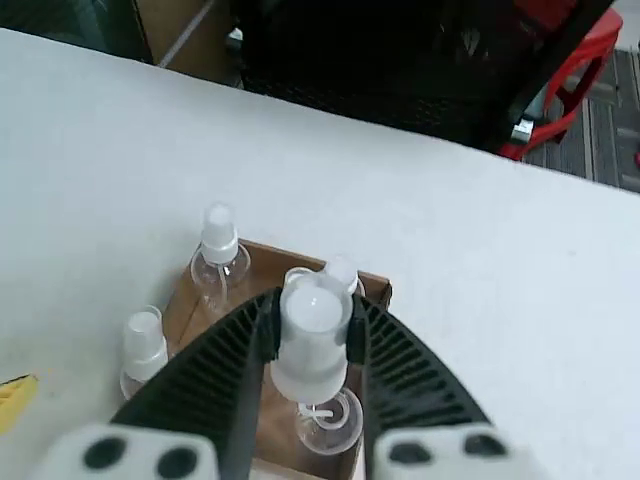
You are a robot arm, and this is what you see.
Estimate the distance that separates point x=402, y=285 and point x=615, y=328. Report lengths in metres. Answer in a sentence.
Measured point to point, point x=402, y=285 and point x=615, y=328 are 0.205 meters apart.

What's the camera depth reading for point x=100, y=95 (metres)? Answer in a sentence.
The distance between the lens and point x=100, y=95 is 0.533 meters.

For this photo, is point x=230, y=289 or point x=529, y=406 closer to the camera? Answer in a sentence.
Looking at point x=230, y=289 and point x=529, y=406, what sits nearer the lens is point x=230, y=289.

Compared with point x=402, y=285, is point x=17, y=86 closer to the camera? (Y/N)
N

How far into the scene is point x=468, y=286, counting from the camera (metres)? Answer in a sentence.
Measured from the camera, point x=468, y=286 is 0.440 meters away.

please estimate depth for point x=615, y=328
Report lengths in metres. Answer in a sentence.
From where the picture was taken, point x=615, y=328 is about 0.429 meters away.

Checking: how far is point x=17, y=86 from point x=230, y=289 (metres)? Answer in a sentence.
Measured point to point, point x=17, y=86 and point x=230, y=289 are 0.416 meters apart.

Between point x=468, y=286 and point x=529, y=406, what's the distance (metres)? Answer in a sentence.
Between point x=468, y=286 and point x=529, y=406, the distance is 0.116 meters.

